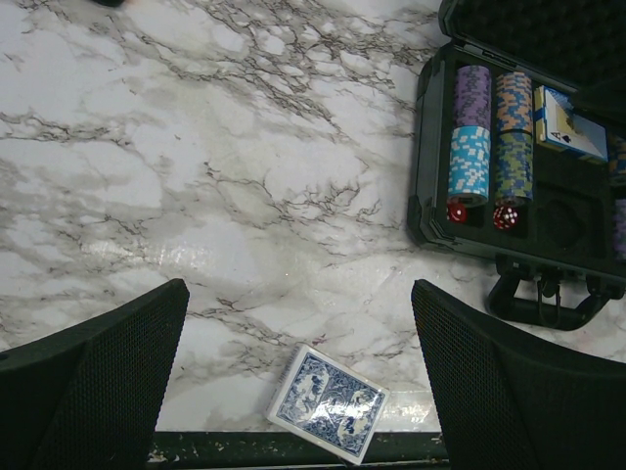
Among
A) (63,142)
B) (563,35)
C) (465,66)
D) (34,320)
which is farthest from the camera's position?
(563,35)

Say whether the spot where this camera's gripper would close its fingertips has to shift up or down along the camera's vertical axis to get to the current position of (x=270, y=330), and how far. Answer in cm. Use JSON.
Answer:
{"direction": "down", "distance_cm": 5.9}

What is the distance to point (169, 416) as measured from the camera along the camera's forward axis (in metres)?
0.293

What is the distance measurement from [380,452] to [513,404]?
0.315 metres

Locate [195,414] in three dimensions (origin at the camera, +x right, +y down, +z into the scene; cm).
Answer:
(-9.5, 13.7, 29.9)

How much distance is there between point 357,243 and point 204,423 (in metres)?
0.203

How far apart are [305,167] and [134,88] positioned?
0.544ft

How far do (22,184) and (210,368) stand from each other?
0.204 meters

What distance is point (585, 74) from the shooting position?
17.39 inches

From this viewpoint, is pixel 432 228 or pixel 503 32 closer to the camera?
pixel 432 228

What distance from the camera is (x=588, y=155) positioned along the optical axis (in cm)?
40.8

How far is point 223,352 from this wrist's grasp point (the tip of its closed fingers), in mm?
194

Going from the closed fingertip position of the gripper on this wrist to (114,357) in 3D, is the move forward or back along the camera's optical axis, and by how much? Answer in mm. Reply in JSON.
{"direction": "back", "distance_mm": 53}

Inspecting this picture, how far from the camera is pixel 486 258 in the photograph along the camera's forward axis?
1.267 ft

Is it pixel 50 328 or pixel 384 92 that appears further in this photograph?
pixel 384 92

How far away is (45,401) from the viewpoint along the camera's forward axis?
71mm

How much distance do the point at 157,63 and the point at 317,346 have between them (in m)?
0.292

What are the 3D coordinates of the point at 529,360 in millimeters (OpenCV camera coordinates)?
(40, 23, 71)

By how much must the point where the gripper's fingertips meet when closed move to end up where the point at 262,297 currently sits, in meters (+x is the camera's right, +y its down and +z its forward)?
(-0.040, 0.031, 0.184)

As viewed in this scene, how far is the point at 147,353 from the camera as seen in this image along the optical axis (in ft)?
0.372

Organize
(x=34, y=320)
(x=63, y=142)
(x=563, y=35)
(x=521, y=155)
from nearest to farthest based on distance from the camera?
(x=34, y=320), (x=63, y=142), (x=521, y=155), (x=563, y=35)

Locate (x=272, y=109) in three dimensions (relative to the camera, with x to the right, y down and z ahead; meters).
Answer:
(-0.042, -0.126, 0.370)

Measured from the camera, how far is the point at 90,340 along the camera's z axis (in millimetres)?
87

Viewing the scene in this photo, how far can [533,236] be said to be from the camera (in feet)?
1.219

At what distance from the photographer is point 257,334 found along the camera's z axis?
12.82 inches

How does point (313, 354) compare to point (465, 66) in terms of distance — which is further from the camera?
point (465, 66)

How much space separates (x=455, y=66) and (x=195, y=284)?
1.080ft
